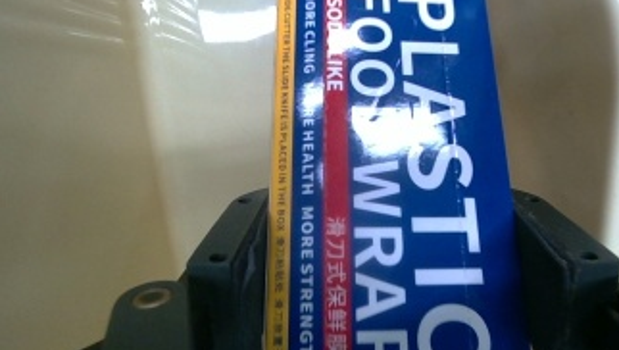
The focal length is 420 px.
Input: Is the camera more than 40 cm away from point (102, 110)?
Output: no
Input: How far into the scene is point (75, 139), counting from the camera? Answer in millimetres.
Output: about 159 mm
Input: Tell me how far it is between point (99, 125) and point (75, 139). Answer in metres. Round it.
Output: about 0.02 m
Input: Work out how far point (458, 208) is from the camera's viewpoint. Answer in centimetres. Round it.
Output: about 8 cm
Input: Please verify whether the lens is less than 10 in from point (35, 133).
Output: yes
